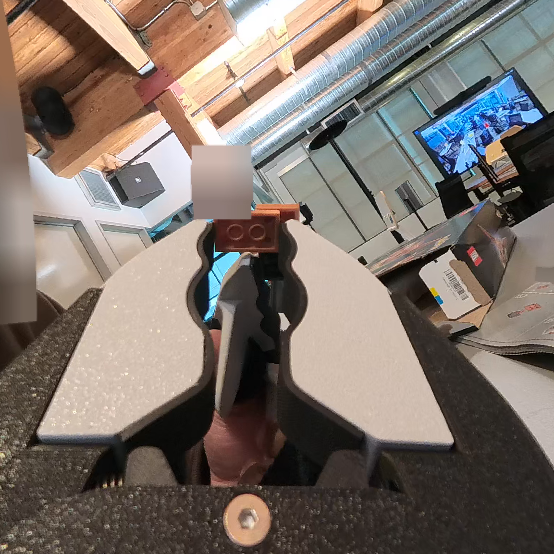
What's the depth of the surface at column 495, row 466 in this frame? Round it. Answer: About 0.07 meters.
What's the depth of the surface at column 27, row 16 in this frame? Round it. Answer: About 2.42 meters.
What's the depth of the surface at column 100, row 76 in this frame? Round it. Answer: About 3.21 meters.
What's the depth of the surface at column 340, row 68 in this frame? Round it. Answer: About 4.63 meters.
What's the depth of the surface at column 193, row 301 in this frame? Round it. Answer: About 0.09 meters.
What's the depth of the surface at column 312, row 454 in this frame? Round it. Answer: About 0.08 meters.
